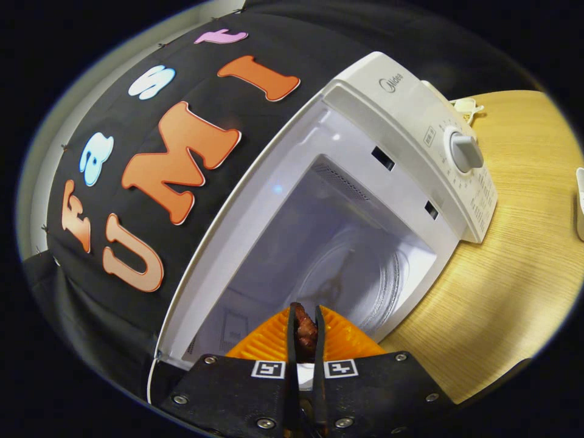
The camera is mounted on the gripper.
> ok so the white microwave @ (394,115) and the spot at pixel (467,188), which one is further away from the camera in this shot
spot at pixel (467,188)
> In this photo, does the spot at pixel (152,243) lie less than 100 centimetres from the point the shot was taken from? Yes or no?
yes
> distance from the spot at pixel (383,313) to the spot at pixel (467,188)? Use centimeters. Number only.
17.8
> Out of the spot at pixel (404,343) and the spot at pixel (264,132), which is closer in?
spot at pixel (404,343)
